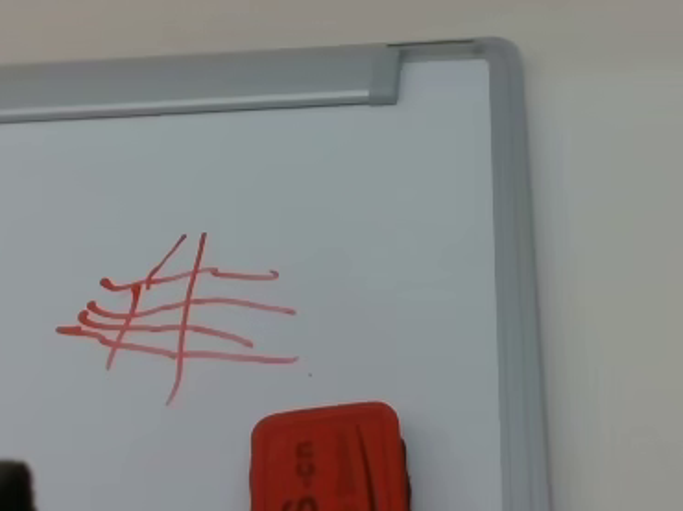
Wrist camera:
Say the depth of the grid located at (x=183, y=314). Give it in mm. Approximately 511mm.
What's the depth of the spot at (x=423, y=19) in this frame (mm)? Approximately 658mm.
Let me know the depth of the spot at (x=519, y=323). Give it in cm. Approximately 47.7cm.
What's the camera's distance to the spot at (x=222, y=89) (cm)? Approximately 62.0cm.
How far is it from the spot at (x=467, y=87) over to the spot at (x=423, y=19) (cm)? Approximately 8.3cm.
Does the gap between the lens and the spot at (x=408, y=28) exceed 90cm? No.
